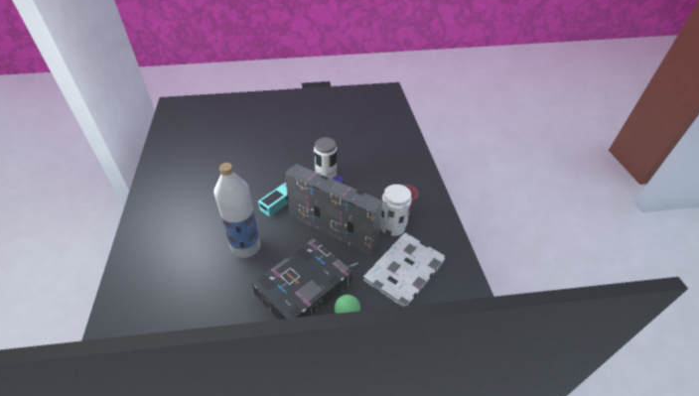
- Please report the distance between the lens and the spot at x=373, y=215. Roughly is fine.
- 1094mm
- Taking depth into account, what's the distance between the box near x=303, y=282 and the book near x=404, y=270? Roughly is fine.
- 288mm
- So how far away from us is the jar near x=326, y=157 in this picture? Roughly is fine.
- 1330mm
- Which is further into the scene, the spot at x=225, y=182 or the spot at x=507, y=279?
- The spot at x=507, y=279
- Depth of the box near x=303, y=282 from the viewer? Roughly is fine.
- 1071mm
- Camera-to-spot at x=232, y=194 range? Roughly is fine.
- 1025mm
